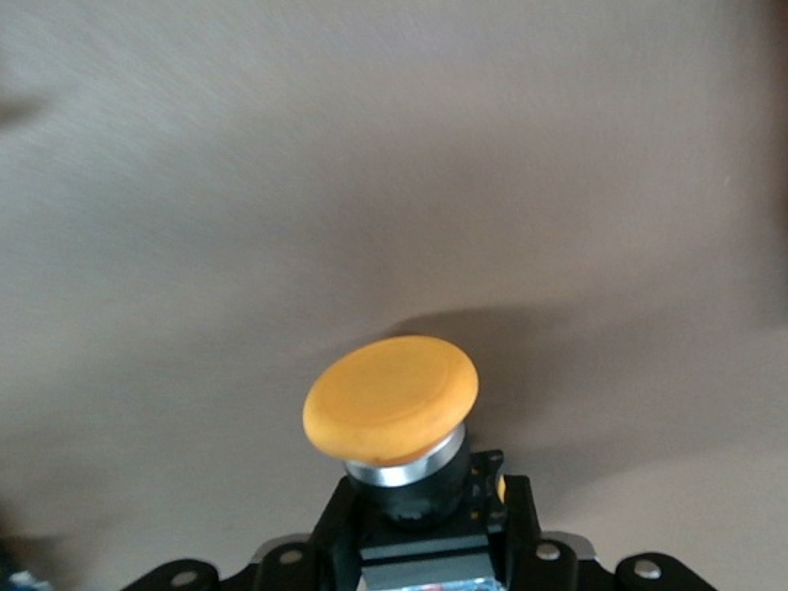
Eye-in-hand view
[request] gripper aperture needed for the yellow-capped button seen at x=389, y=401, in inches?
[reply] 1.6 inches.
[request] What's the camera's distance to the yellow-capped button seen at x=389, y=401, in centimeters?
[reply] 12.7 centimeters.
